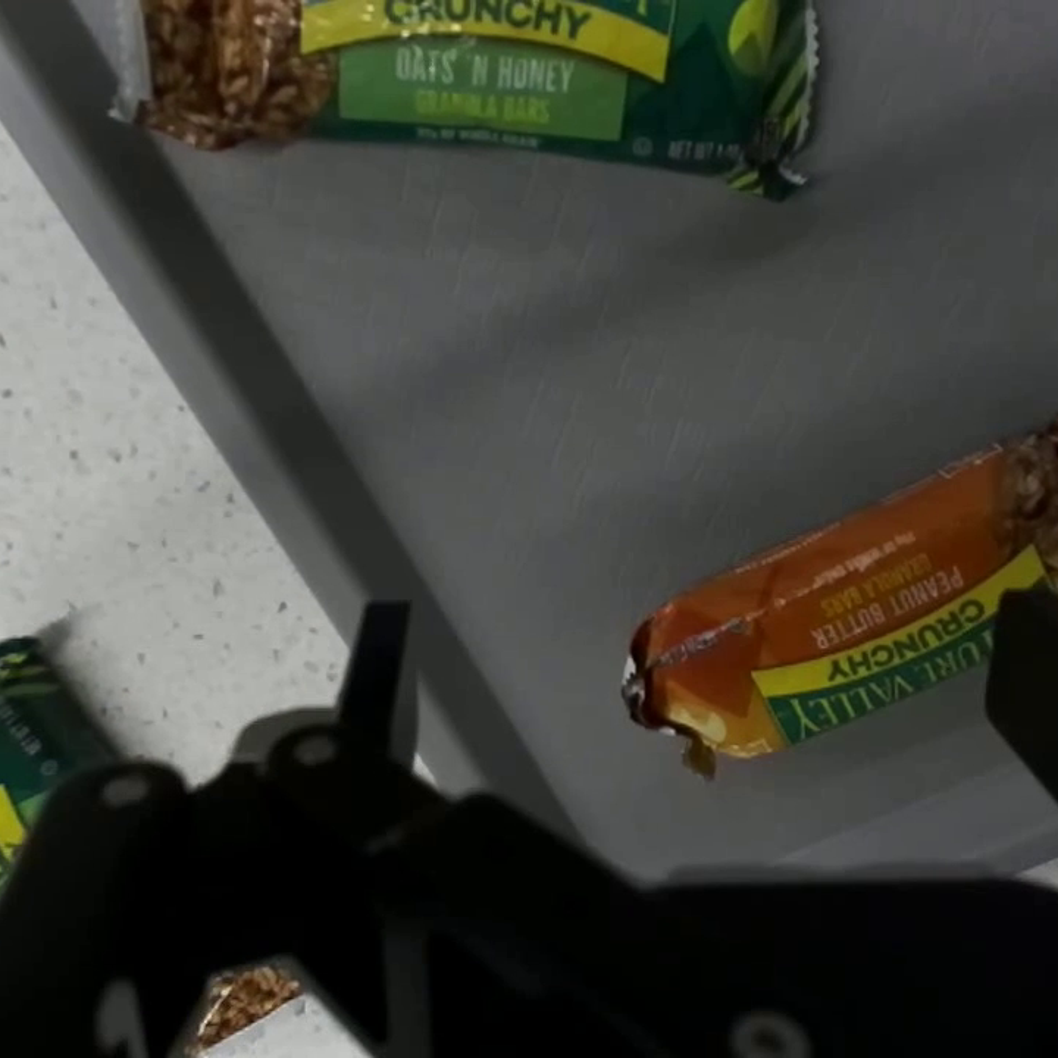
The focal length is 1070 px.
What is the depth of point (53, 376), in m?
0.24
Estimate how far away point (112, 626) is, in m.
0.27
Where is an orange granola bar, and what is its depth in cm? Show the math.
Pixel: (858, 614)
Opposite edges: (864, 509), (931, 685)
Size in pixels = √((931 - 864)² + (685 - 509)²) = 188 px
Real size ≈ 4.2 cm
Distance from the camera = focal length · real size / size in pixels = 1070 · 4.2 / 188 = 23.9 cm
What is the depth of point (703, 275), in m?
0.23
